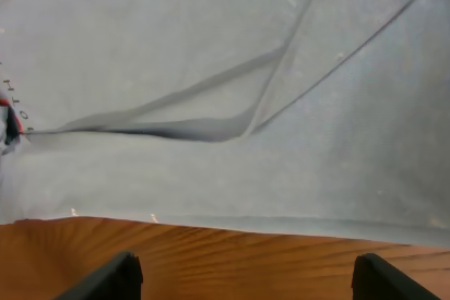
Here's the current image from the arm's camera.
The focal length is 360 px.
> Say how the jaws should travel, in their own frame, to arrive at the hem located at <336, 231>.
5.6 centimeters right, 7.1 centimeters down and 10.6 centimeters forward
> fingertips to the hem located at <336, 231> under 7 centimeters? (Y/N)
N
